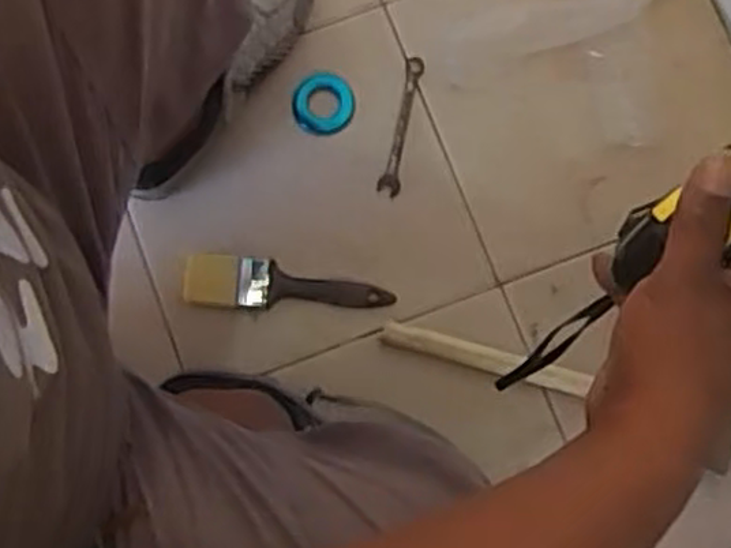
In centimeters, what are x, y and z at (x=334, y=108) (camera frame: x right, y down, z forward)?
(-3.0, -16.1, 90.2)

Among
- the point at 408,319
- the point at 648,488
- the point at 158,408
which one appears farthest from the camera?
the point at 408,319

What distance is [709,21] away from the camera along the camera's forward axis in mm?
893

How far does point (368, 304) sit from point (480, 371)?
0.12 m

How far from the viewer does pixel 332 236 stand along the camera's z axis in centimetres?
87.9

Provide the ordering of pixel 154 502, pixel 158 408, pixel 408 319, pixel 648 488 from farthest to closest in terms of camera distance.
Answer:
pixel 408 319, pixel 158 408, pixel 154 502, pixel 648 488

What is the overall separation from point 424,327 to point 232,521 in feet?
1.37

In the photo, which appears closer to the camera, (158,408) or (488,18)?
(158,408)

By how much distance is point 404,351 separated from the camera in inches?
33.40

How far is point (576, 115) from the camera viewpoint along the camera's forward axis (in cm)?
89.5

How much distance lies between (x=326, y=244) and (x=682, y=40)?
39.1cm

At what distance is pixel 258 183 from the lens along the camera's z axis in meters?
0.89

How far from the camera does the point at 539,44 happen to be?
0.90 meters

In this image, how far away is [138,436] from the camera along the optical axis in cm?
49.2

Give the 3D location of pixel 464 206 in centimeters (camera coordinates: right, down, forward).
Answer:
(9.5, -6.5, 89.0)

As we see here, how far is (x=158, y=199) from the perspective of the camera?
34.77 inches

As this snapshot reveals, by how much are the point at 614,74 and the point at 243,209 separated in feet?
1.24

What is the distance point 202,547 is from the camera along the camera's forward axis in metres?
0.45

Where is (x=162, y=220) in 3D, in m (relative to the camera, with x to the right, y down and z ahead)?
(-0.191, -0.051, 0.876)

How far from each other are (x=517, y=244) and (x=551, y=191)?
0.204 feet

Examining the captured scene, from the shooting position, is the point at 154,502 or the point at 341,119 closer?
the point at 154,502

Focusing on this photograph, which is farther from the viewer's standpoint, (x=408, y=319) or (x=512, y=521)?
(x=408, y=319)

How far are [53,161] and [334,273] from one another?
396 mm
